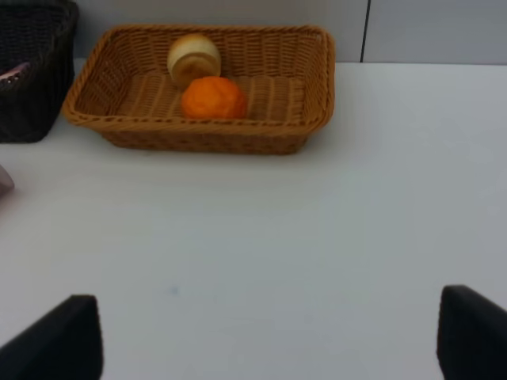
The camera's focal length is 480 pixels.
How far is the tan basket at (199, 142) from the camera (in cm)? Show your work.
True size ≈ 29.3 cm
Opposite edges: (71, 88), (334, 90)
Apparent size = √((334 - 71)² + (90 - 88)²) = 263 px
Depth = focal length · true size / apparent size = 480 · 29.3 / 263 = 53.5 cm
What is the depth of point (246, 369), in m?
0.393
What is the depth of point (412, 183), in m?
0.514
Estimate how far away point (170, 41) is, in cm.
62.5
